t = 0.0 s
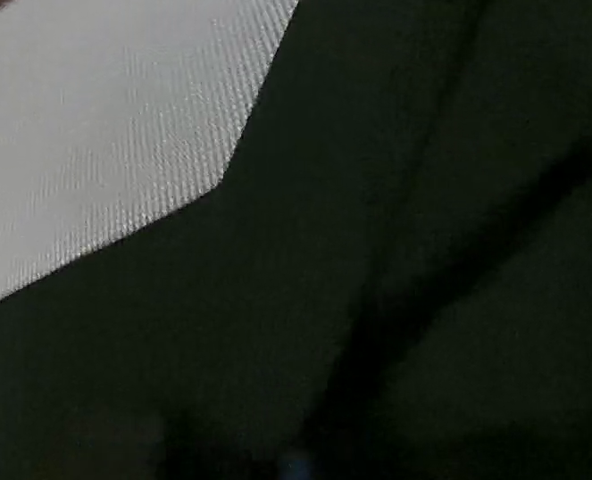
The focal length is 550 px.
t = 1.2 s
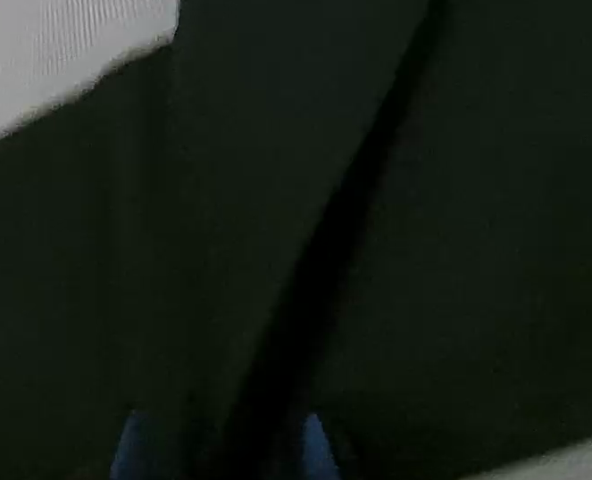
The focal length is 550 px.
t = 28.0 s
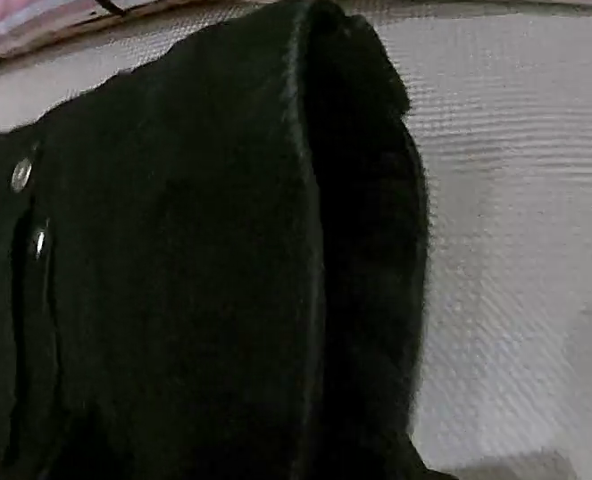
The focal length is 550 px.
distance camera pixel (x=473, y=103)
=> About 175 millimetres.
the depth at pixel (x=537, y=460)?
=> About 115 millimetres.
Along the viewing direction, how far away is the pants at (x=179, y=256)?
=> About 100 millimetres.
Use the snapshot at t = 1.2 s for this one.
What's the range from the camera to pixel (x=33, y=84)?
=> About 280 millimetres.
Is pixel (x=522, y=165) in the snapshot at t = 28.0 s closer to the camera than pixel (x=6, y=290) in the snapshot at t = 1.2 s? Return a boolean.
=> True
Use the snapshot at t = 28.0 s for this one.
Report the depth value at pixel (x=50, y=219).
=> About 133 millimetres.
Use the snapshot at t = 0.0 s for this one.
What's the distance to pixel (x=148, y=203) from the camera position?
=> About 204 millimetres.
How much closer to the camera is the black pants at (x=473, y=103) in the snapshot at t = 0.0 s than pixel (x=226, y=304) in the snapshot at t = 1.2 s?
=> 30 millimetres.
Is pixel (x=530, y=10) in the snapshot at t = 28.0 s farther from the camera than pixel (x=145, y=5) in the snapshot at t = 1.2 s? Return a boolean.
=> False
